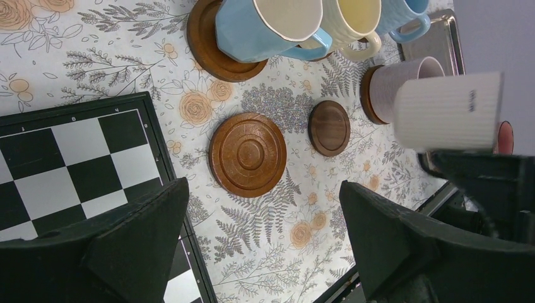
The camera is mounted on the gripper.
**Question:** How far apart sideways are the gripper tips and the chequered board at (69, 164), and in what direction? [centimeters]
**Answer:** Left: 17 cm.

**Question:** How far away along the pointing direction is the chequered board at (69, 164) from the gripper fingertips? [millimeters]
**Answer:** 64 mm.

